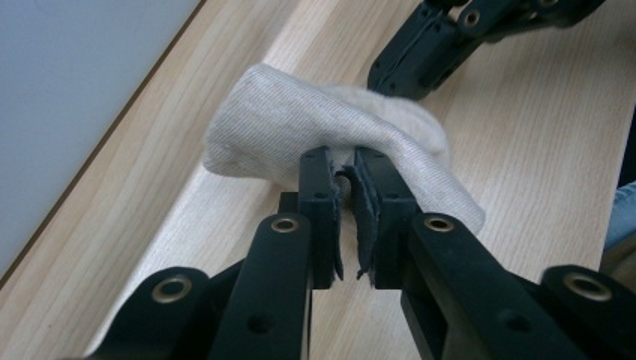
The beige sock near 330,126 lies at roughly 8.8 cm from the camera.
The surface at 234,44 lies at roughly 16.6 cm from the camera.
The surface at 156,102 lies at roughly 15.6 cm from the camera.
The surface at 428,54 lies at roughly 12.1 cm from the camera.
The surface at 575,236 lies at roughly 14.1 cm from the camera.
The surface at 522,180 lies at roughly 14.8 cm from the camera.
